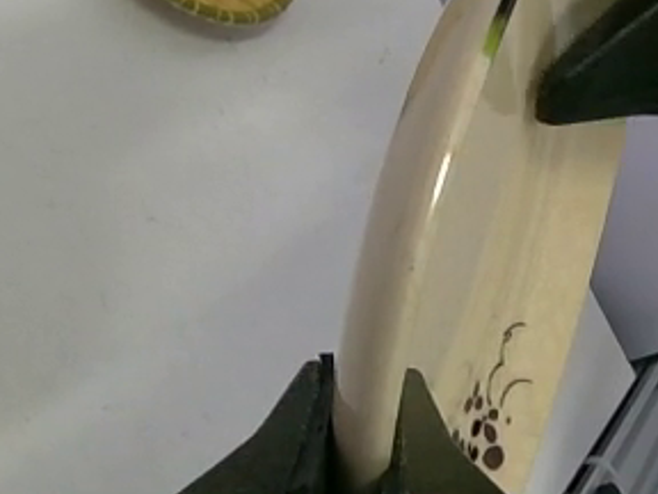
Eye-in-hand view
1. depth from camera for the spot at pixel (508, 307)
20.9 centimetres
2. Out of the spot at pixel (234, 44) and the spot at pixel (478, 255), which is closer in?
the spot at pixel (478, 255)
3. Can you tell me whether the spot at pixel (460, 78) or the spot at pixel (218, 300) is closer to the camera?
the spot at pixel (460, 78)
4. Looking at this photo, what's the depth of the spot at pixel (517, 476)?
21.8 centimetres
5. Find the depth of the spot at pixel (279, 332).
48.9 centimetres
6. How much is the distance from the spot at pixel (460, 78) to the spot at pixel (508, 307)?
10.6 centimetres
